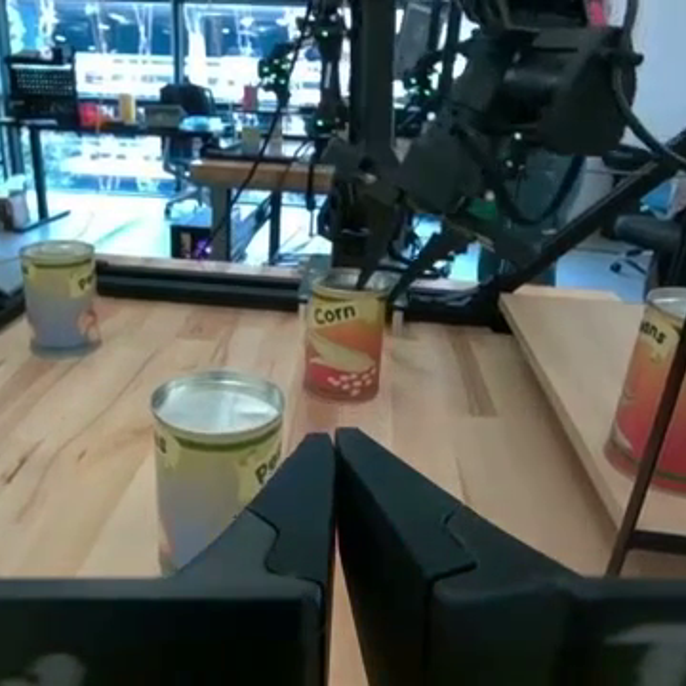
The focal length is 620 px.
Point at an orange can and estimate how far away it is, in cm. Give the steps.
Pixel: (345, 315)
Opposite edges: (307, 330), (381, 339)
Apparent span = sqrt((381 - 307)^2 + (339 - 330)^2) = 75 px
Actual span ≈ 6.0 cm
Depth = focal length * actual span / apparent span = 620 * 6.0 / 75 = 49.6 cm
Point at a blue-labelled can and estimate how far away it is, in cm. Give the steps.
Pixel: (58, 260)
Opposite edges: (57, 240), (62, 351)
Apparent span = sqrt((62 - 57)^2 + (351 - 240)^2) = 111 px
Actual span ≈ 10.3 cm
Depth = focal length * actual span / apparent span = 620 * 10.3 / 111 = 57.5 cm
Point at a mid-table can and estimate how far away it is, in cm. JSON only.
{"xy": [218, 408], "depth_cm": 30.8}
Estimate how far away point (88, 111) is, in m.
3.638
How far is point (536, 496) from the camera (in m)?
0.410
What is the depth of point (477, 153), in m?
0.428
